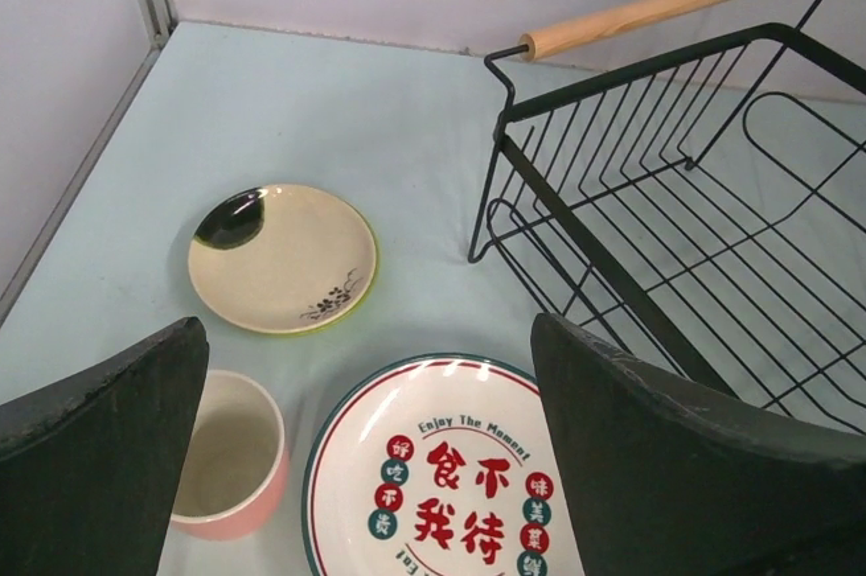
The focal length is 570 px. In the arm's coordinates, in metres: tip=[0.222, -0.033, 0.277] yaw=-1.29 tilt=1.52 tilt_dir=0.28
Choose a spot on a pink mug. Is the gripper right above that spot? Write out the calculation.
Pink mug: at (234, 469)
Going straight down, the gripper lands at: (351, 527)
Gap right in the picture ≈ -0.076 m
Gap up in the picture ≈ 0.035 m
Picture right, in the arm's axes = (cos(yaw), sin(yaw)) = (cos(-1.29), sin(-1.29)) = (0.277, -0.961)
Picture up, in the arm's axes = (-sin(yaw), cos(yaw)) = (0.961, 0.277)
Move = gap right × picture right + gap up × picture up = -0.076 × (0.277, -0.961) + 0.035 × (0.961, 0.277) = (0.013, 0.083) m
Target = tip + move = (0.222, -0.033) + (0.013, 0.083) = (0.235, 0.050) m
Length of the move = √(0.013² + 0.083²) = 0.084 m
Lined up (within 0.02 m)? 0.084 ≥ 0.02, so no
